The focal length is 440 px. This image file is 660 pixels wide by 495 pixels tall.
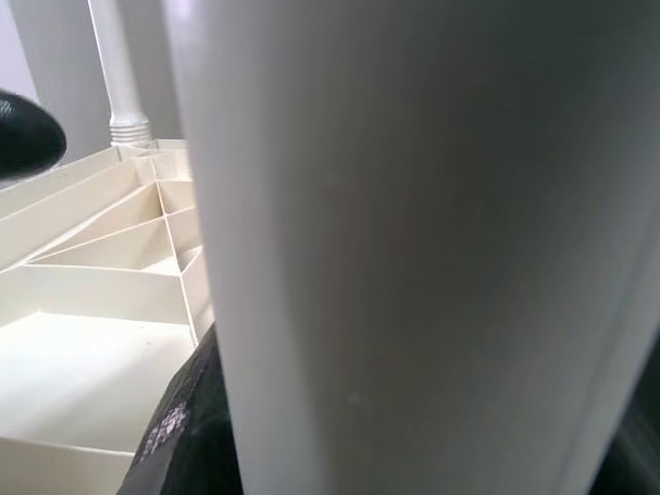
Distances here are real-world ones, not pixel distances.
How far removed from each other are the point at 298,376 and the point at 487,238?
0.029m

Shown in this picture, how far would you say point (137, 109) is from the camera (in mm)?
540

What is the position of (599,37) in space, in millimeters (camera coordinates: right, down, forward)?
(23, -18, 37)

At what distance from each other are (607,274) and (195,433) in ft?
0.181

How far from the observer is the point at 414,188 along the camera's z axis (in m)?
0.045

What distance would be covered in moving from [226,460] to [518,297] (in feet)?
0.150

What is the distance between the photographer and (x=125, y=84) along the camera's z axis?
530 mm

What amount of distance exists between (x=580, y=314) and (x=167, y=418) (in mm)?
55

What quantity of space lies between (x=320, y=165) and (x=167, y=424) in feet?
0.138

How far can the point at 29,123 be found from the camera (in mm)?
110

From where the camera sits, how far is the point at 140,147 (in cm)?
53.8

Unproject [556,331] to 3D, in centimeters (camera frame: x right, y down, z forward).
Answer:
(2.6, 0.9, 5.0)

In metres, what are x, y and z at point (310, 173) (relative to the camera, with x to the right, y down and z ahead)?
(-0.002, -0.008, 0.047)

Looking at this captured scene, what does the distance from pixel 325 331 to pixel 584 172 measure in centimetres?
3.2

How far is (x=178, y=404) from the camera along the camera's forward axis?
6.3cm

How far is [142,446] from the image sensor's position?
0.194 feet

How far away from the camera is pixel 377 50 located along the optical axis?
0.134ft

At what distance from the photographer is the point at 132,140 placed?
535 millimetres
